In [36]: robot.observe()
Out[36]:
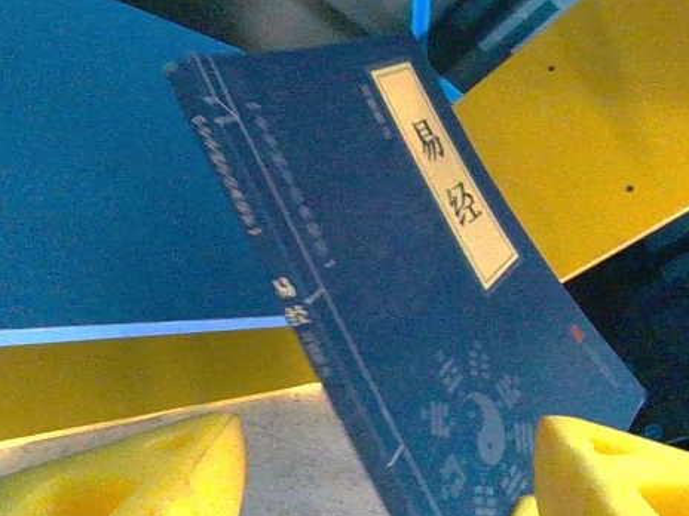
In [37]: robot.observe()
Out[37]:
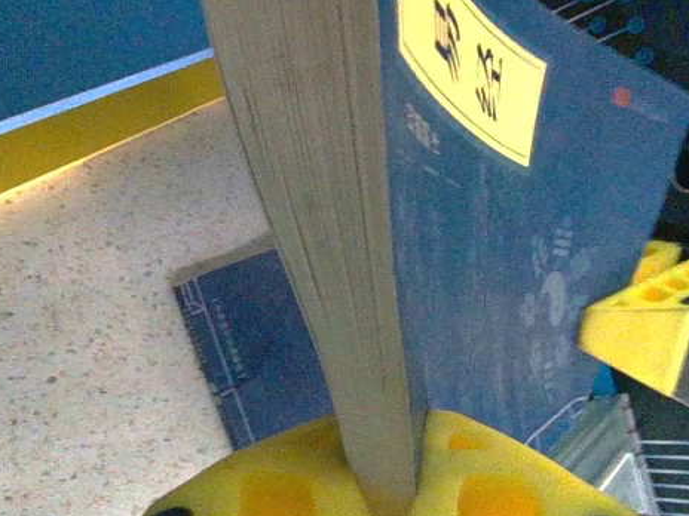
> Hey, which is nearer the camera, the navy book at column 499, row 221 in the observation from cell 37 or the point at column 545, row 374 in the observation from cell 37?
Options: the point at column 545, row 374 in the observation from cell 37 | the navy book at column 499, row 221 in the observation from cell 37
the navy book at column 499, row 221 in the observation from cell 37
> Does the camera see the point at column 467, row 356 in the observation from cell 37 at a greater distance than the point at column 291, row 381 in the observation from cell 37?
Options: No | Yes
No
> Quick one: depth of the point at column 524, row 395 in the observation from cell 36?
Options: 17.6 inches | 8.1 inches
8.1 inches
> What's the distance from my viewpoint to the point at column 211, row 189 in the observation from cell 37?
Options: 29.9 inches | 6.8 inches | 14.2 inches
14.2 inches
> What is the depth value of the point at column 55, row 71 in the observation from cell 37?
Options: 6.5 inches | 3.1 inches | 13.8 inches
6.5 inches
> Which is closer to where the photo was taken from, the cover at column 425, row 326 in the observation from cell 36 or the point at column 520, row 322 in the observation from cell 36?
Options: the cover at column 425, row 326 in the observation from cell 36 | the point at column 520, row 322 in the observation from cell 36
the cover at column 425, row 326 in the observation from cell 36
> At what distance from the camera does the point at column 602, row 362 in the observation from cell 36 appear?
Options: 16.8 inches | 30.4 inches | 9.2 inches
9.2 inches
